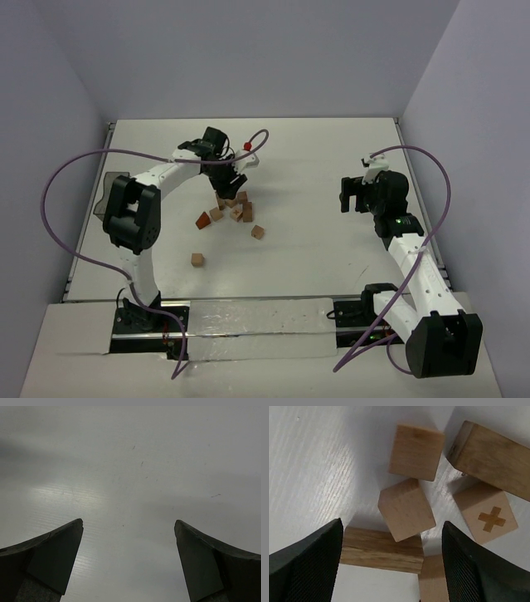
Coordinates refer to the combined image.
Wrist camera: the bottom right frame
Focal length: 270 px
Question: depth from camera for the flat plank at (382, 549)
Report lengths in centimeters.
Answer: 19.0 centimeters.

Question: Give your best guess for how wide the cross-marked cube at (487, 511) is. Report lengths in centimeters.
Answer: 3.0 centimeters.

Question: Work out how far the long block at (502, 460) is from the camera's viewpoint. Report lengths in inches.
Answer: 6.6 inches.

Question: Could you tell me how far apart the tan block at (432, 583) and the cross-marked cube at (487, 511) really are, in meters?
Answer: 0.065 meters.

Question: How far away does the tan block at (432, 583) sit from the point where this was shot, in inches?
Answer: 7.7 inches.

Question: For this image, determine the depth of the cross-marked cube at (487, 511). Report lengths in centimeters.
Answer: 17.8 centimeters.

